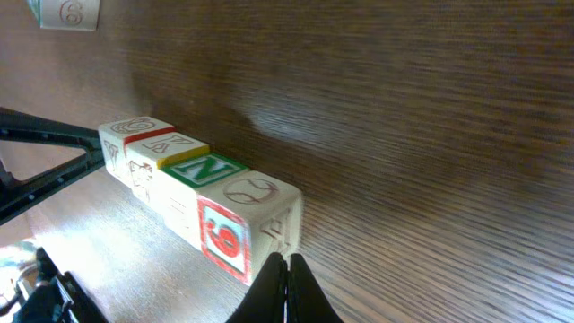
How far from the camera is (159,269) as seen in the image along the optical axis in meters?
0.25

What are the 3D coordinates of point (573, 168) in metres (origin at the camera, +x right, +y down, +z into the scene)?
(0.065, 0.002, 0.064)

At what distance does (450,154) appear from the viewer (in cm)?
8.0

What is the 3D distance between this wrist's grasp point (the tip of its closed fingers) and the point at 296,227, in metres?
0.03

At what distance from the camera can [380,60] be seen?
0.278 feet

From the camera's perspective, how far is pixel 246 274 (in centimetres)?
10.6

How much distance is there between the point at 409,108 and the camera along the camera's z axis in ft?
0.27

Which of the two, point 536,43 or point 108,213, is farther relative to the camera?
point 108,213

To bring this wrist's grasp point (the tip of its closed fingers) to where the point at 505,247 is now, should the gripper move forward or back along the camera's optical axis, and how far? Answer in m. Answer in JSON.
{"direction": "back", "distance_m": 0.018}

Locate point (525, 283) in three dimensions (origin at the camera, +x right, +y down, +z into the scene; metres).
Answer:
(0.064, 0.032, 0.076)

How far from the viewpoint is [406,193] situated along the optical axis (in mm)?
90

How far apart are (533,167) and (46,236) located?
84.3 centimetres

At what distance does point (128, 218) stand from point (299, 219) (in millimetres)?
205

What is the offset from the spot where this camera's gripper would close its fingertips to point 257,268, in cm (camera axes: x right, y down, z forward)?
(-1.0, 0.5, 1.2)

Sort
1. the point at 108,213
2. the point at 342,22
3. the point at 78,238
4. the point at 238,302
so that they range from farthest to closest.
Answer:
the point at 78,238 > the point at 108,213 > the point at 238,302 > the point at 342,22

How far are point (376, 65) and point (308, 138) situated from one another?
0.117 ft

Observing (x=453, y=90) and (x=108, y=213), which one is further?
(x=108, y=213)

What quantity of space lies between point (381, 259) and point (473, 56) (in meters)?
0.07

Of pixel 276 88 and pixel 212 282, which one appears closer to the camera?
pixel 276 88

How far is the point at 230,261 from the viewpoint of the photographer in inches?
4.33

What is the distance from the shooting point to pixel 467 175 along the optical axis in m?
0.08

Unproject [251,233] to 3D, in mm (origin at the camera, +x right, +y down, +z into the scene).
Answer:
(-11, 25, 99)

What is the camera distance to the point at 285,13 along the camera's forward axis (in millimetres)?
101

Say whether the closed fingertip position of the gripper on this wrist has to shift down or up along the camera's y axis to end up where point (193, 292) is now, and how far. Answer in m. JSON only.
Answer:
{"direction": "down", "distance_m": 0.064}

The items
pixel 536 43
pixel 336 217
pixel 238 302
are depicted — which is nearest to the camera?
pixel 536 43

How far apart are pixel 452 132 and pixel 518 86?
17mm

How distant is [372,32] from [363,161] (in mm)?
39
